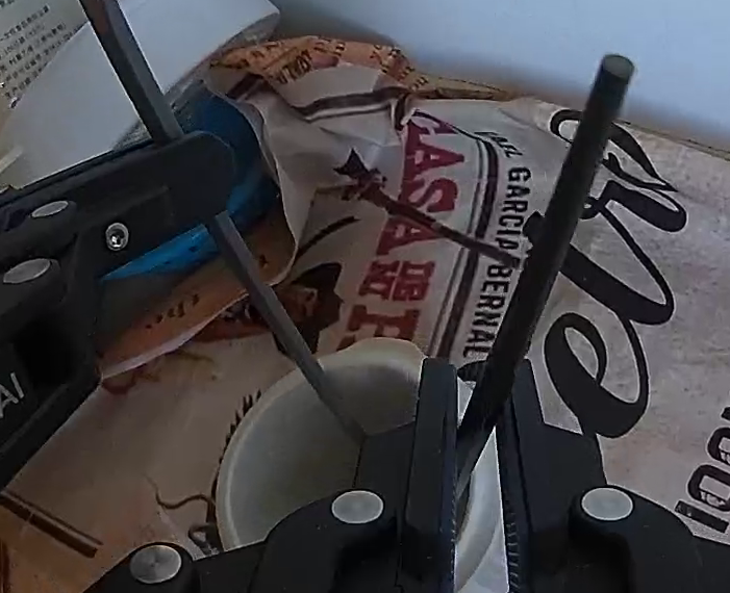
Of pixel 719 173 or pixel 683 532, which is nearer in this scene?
pixel 683 532

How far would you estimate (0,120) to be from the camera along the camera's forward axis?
275mm

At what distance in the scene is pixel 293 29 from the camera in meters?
0.391

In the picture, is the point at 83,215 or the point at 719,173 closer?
the point at 83,215

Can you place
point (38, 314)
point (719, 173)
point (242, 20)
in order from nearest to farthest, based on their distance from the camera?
point (38, 314) → point (719, 173) → point (242, 20)

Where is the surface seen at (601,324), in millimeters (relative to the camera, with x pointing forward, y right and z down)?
(278, 107, 14)

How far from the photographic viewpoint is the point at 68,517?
0.329 meters

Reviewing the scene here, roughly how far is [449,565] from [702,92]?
235 millimetres

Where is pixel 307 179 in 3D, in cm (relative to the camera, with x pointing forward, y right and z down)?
(33.4, -3.1, -6.1)

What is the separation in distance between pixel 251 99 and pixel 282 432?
6.58 inches

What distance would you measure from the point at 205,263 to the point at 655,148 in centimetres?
24.6

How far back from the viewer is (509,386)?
0.111m

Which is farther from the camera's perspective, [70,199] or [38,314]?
[70,199]

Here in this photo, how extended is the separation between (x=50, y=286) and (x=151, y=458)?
282 mm

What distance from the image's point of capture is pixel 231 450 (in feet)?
0.675

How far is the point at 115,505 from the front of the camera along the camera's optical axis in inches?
12.69

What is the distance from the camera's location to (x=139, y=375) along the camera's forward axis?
0.363 m

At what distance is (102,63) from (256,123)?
0.277 ft

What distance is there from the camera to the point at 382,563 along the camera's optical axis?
0.251 feet

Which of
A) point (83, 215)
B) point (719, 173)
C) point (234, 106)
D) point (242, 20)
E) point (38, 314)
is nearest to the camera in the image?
point (38, 314)

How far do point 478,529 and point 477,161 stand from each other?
0.746 feet

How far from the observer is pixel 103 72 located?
245 mm

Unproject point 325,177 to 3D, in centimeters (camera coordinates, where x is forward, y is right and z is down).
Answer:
(36.3, -2.3, -6.8)
